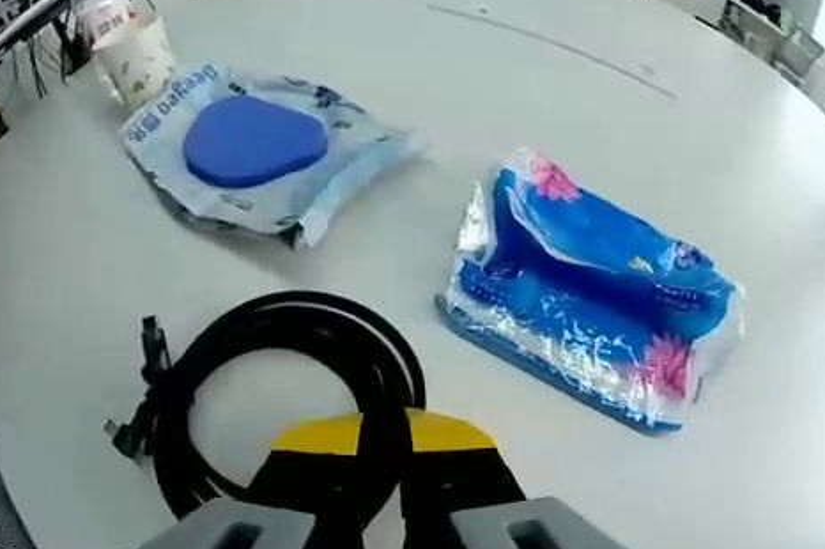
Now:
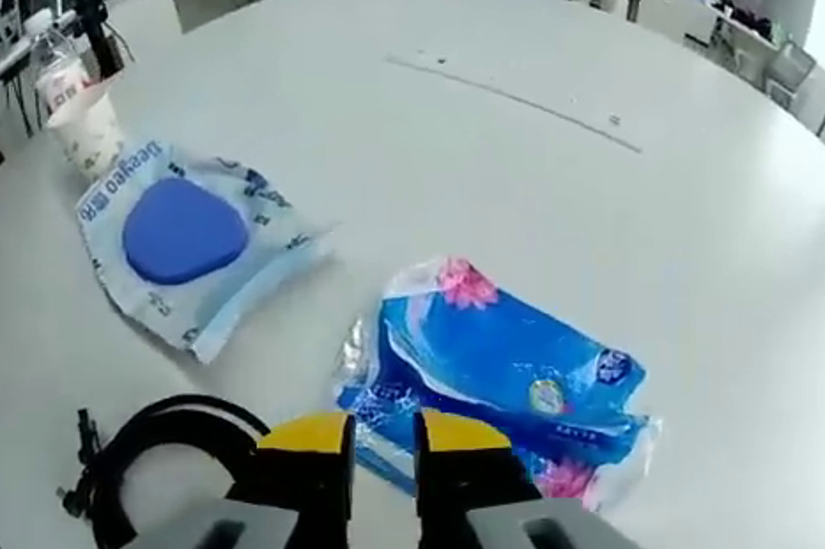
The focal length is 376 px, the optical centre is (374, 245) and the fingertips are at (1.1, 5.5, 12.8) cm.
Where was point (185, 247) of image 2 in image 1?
[259, 150]
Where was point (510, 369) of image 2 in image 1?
[608, 247]
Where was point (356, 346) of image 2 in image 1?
[475, 219]
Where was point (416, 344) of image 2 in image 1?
[533, 216]
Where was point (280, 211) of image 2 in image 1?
[360, 118]
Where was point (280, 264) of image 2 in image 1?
[371, 159]
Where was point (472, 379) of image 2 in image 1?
[583, 247]
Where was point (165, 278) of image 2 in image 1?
[239, 181]
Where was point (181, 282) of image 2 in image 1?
[257, 183]
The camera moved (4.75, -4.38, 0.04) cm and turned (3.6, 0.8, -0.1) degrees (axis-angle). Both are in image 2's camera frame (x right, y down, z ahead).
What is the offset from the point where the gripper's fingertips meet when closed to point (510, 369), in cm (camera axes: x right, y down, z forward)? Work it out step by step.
Match in image 1: (608, 247)
Lens distortion: too large to triangulate
Depth by eye ≈ 15.6 cm
Right of the camera ≈ 6.2 cm
Down from the camera ≈ 5.6 cm
From the fingertips = (right, down, depth) − fingertips = (6.2, 5.6, 15.6) − (1.1, 5.5, 12.8) = (5.1, 0.1, 2.8) cm
If I closed now, would that point be between the fingertips? no
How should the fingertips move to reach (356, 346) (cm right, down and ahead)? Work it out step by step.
Match in image 1: (475, 219)
Lens distortion: small
With the camera's turn undone = (475, 219) rotated by (-3.6, -0.8, 0.1) degrees = (469, 243)
Shift in x = 469 − 356 = 113 px
Pixels from centre = 469 − 374 = 95 px
Depth = (focal length × move right − pixels from centre × move ahead) ÷ shift = (376 × 4.75 − 95 × 0.04) ÷ 113 = (1786 − 3.8) ÷ 113 = 1782.2 ÷ 113 = 15.8 cm
Right of the camera = (x − centre x) × depth ÷ focal length = (356 − 374) × 15.8 ÷ 376 = -0.8 cm
Down from the camera = (y − centre y) × depth ÷ focal length = (346 − 245) × 15.8 ÷ 376 = 4.2 cm
From the fingertips = (right, down, depth) − fingertips = (-0.8, 4.2, 15.8) − (1.1, 5.5, 12.8) = (-1.9, -1.3, 3.0) cm
If I closed now, would that point be between the fingertips? no
